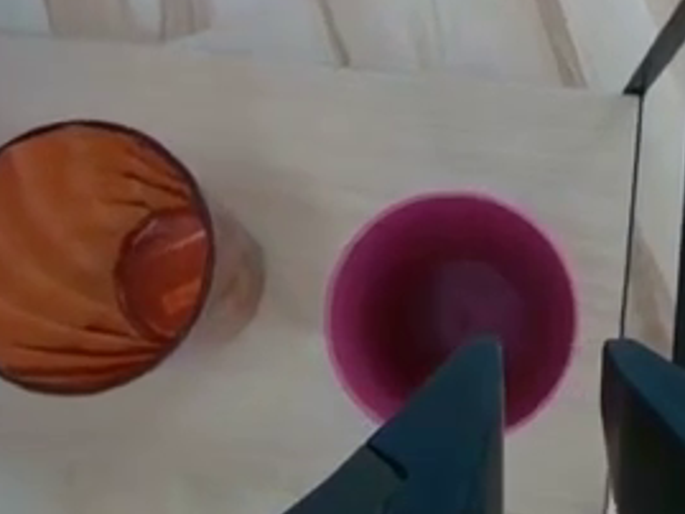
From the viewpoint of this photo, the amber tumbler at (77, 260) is 35.2 cm away.
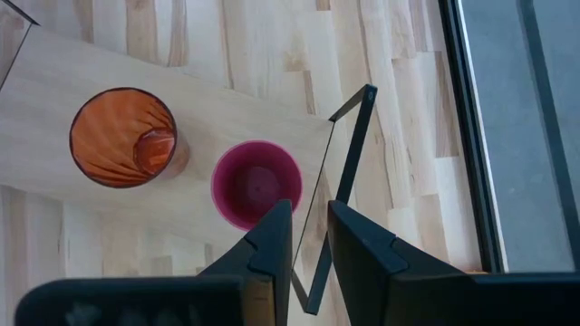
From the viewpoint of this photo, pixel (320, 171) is 39.9 cm away.
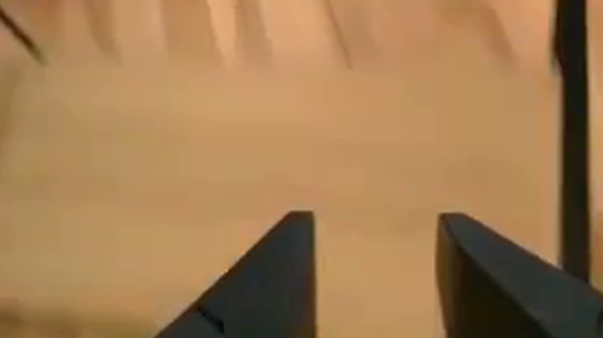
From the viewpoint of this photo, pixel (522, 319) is 7.6 cm away.
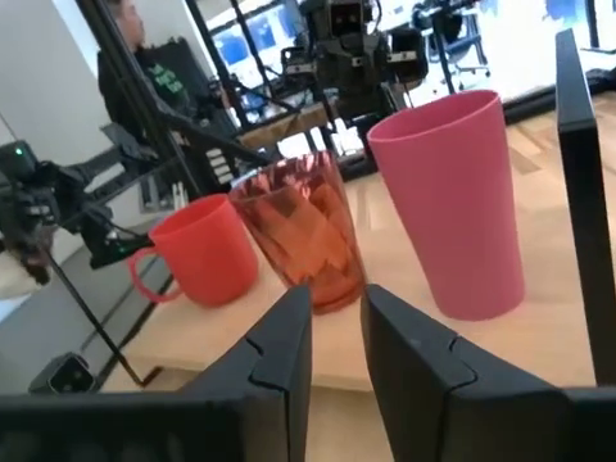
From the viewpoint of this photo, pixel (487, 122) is 21.2 cm away.
